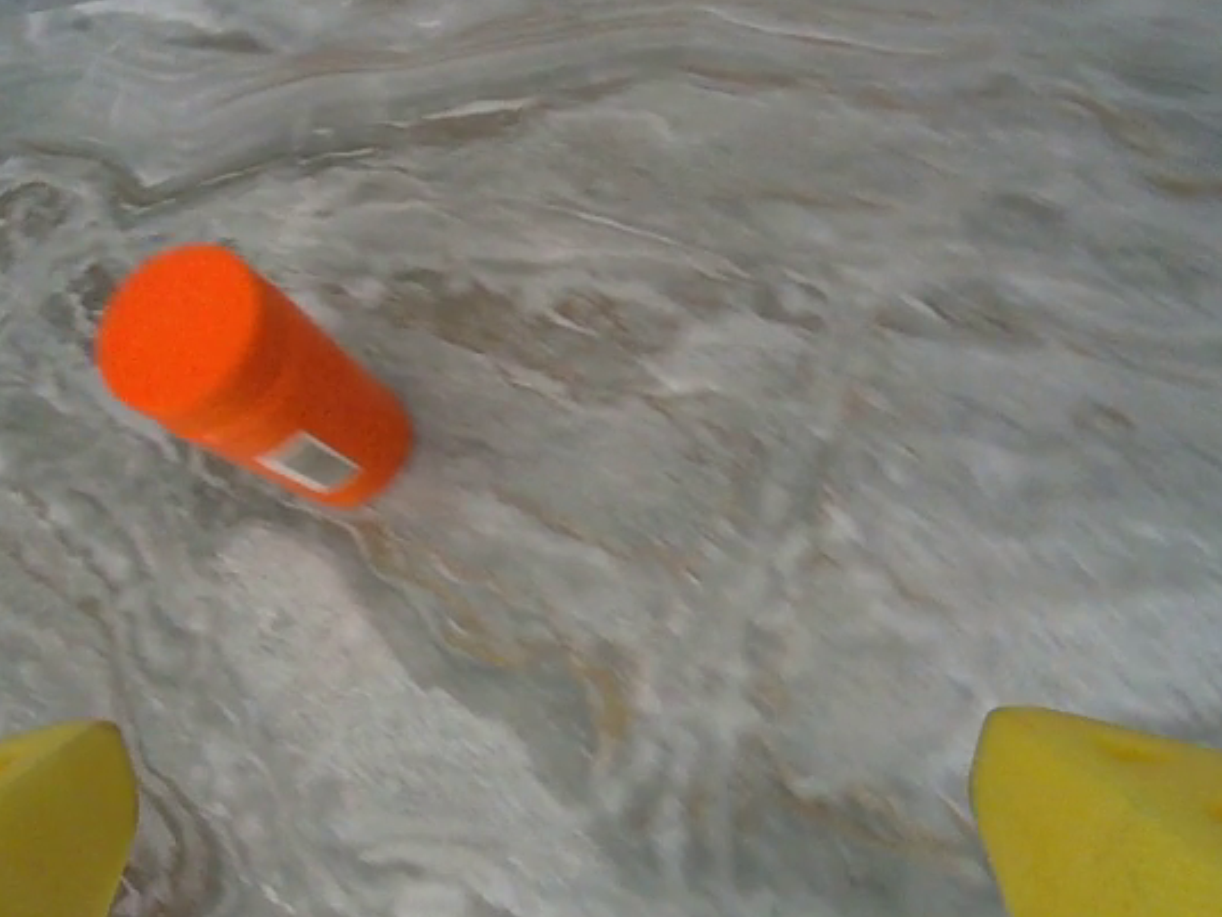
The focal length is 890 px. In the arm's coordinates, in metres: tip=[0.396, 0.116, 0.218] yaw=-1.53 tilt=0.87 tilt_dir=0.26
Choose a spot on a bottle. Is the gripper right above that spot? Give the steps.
Bottle: pixel (256, 379)
Spot straight below the gripper: (717, 783)
Offset right in the image ≈ -0.106 m
Offset up in the image ≈ 0.103 m
Image right, in the arm's axes = (cos(yaw), sin(yaw)) = (cos(-1.53), sin(-1.53)) = (0.041, -0.999)
Image up, in the arm's axes = (-sin(yaw), cos(yaw)) = (0.999, 0.041)
Move = offset right * image right + offset up * image up = -0.106 * (0.041, -0.999) + 0.103 * (0.999, 0.041) = (0.099, 0.110) m
Goal = tip + move = (0.396, 0.116) + (0.099, 0.110) = (0.495, 0.226) m
Length of the move = sqrt(0.099^2 + 0.110^2) = 0.148 m
Lined up (within 0.02 m)? 0.148 >= 0.02, so no
